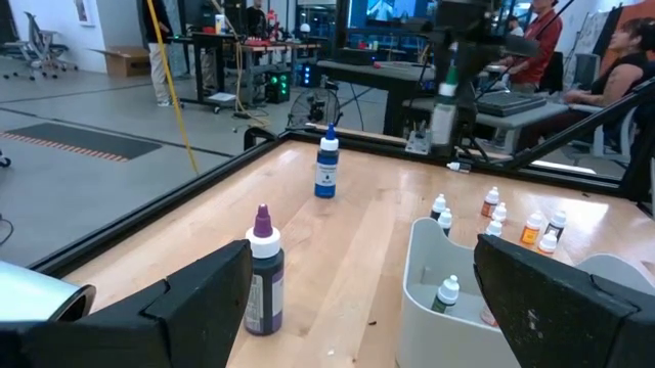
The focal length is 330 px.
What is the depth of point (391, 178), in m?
0.611
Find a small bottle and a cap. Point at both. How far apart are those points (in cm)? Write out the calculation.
Small bottle: at (329, 152), depth ≈ 48.9 cm
Cap: at (549, 241), depth ≈ 38.8 cm
Gap across the image ≈ 28.5 cm
Depth gap = 48.9 - 38.8 = 10.1 cm
Straight-line distance = sqrt(gap across the image^2 + depth gap^2) = sqrt(28.5^2 + 10.1^2) = 30.2 cm
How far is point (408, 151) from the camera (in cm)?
70.6
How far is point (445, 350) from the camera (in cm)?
20.9
